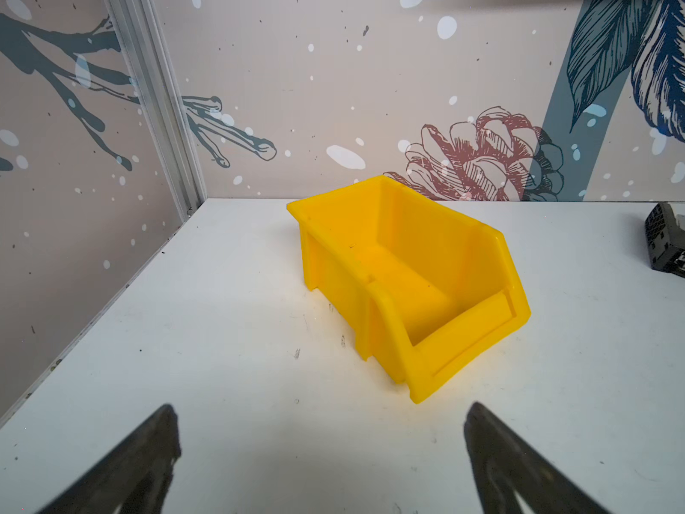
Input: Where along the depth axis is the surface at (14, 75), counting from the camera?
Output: ~237 millimeters
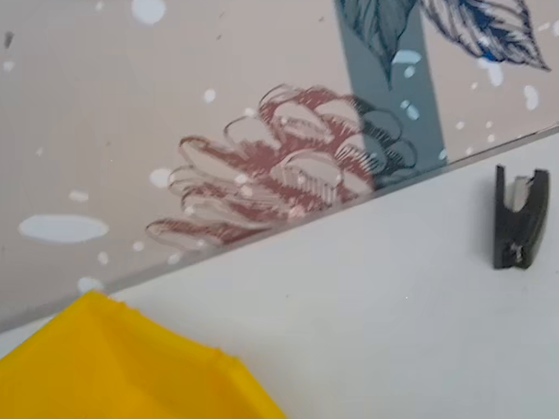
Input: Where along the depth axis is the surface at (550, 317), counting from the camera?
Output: ~370 millimeters
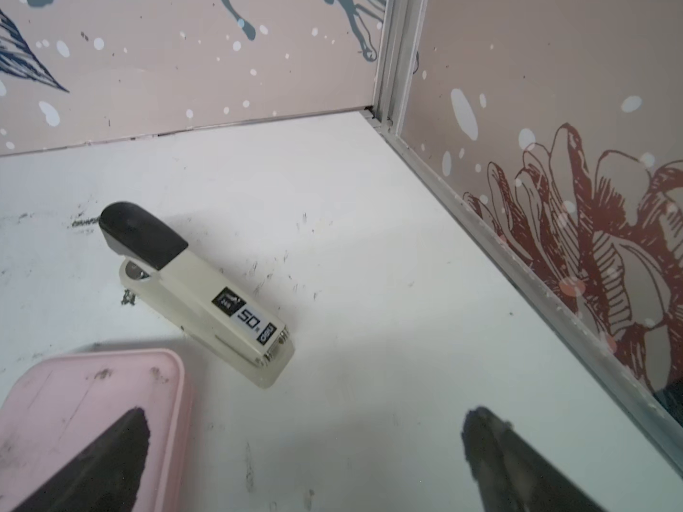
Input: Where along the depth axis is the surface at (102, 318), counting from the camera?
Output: ~214 millimeters
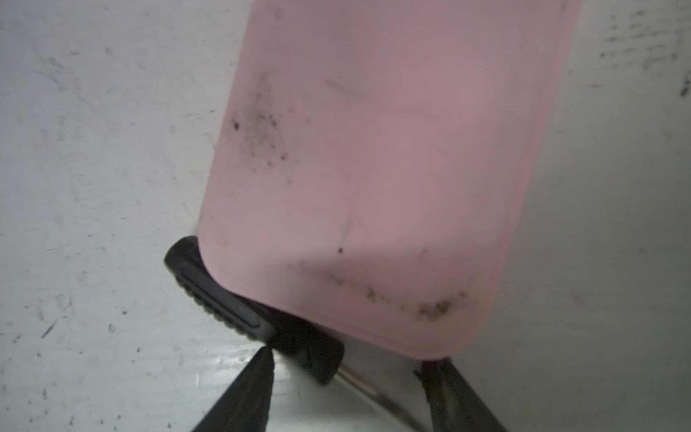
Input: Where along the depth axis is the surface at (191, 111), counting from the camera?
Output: ~106 millimeters
